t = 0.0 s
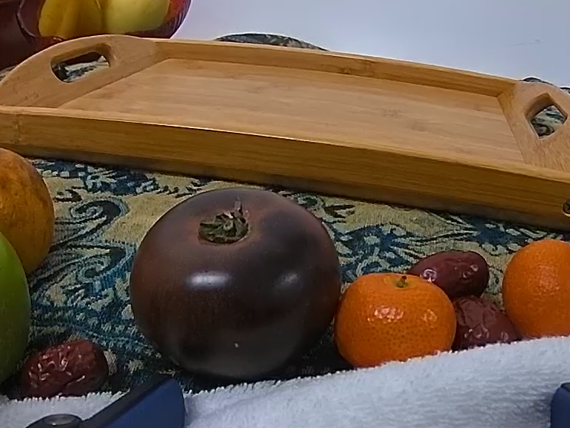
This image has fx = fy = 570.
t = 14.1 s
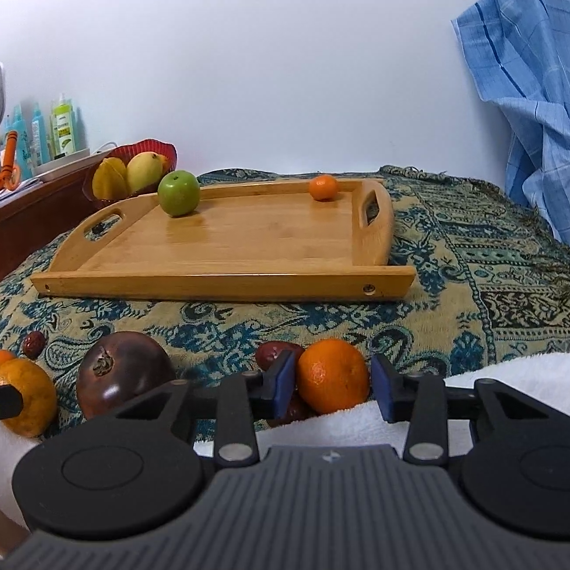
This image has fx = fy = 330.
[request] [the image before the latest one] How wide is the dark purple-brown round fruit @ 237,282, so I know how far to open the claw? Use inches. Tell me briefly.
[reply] Something like 2.4 inches.
